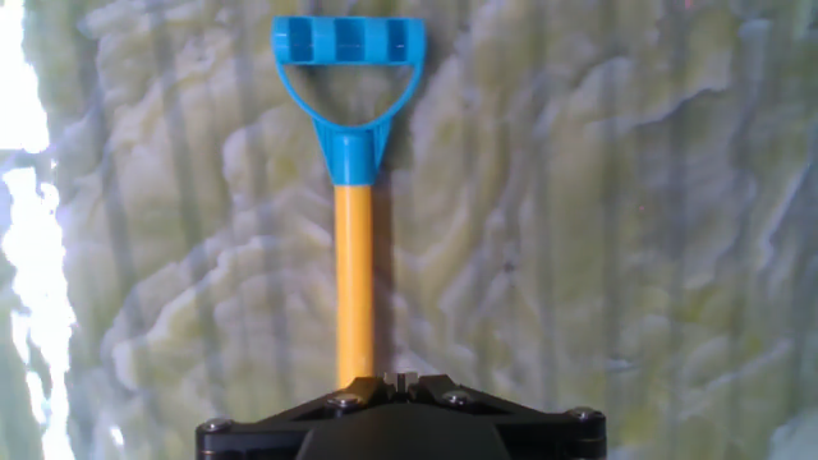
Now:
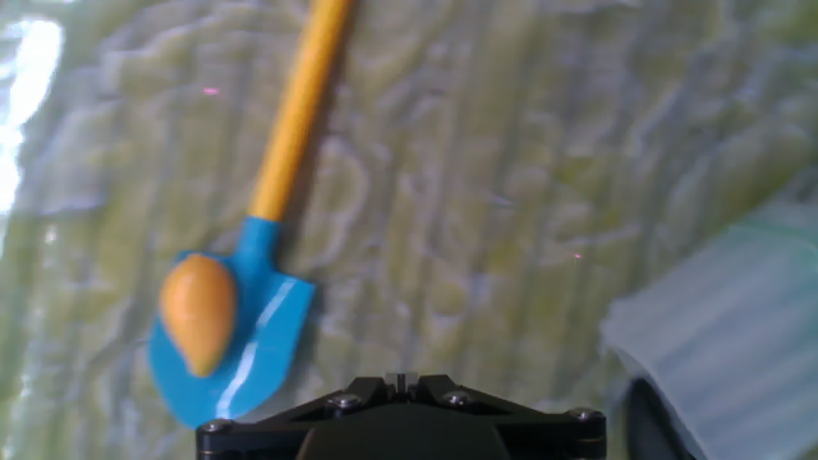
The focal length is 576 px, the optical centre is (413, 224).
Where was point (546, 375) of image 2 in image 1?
out of view
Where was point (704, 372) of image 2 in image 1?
out of view
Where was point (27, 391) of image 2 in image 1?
out of view
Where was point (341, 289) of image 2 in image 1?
out of view
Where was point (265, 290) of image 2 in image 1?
out of view
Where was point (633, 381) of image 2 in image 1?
out of view
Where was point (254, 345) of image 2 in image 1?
out of view
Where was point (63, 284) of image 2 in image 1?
out of view
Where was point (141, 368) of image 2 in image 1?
out of view
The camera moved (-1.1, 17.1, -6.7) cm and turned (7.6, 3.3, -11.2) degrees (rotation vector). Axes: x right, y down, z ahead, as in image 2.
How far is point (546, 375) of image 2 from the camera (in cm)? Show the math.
Match in image 1: out of view, so can't triangulate
Estimated depth ~ 44.4 cm
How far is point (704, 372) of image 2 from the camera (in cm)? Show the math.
Match in image 1: out of view, so can't triangulate
Estimated depth ~ 37.6 cm
